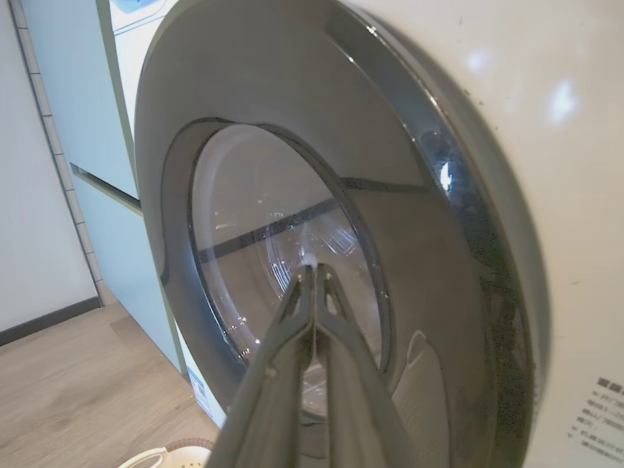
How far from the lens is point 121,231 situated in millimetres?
631

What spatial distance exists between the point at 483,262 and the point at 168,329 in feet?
2.090

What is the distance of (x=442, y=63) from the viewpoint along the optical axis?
146 millimetres

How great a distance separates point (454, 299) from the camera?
0.144 meters

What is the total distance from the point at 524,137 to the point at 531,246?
0.172ft

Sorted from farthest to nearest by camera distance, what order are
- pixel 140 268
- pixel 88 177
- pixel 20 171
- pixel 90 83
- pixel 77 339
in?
pixel 77 339 → pixel 20 171 → pixel 88 177 → pixel 140 268 → pixel 90 83

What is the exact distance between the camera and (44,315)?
3.308 ft

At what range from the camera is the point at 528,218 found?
14.7cm

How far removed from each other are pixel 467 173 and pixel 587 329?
9.8 cm

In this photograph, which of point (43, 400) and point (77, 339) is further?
point (77, 339)

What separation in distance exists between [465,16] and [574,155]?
0.074m

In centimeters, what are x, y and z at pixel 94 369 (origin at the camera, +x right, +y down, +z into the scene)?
(-58.5, 36.4, 84.2)

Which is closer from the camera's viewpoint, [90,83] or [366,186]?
[366,186]

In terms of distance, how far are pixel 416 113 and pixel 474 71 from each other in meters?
0.033

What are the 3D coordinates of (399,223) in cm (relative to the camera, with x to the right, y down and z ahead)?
(4.1, -0.5, 15.2)

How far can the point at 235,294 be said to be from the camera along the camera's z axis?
1.434ft

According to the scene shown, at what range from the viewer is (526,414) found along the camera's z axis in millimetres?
144

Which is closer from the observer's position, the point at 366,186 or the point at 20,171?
the point at 366,186

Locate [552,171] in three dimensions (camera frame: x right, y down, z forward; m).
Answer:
(0.104, -0.027, 0.134)

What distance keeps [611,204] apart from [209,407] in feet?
2.330

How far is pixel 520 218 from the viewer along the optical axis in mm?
149

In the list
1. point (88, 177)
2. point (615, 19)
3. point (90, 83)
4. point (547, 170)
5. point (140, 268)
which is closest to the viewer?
point (615, 19)

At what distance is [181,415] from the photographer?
0.716m
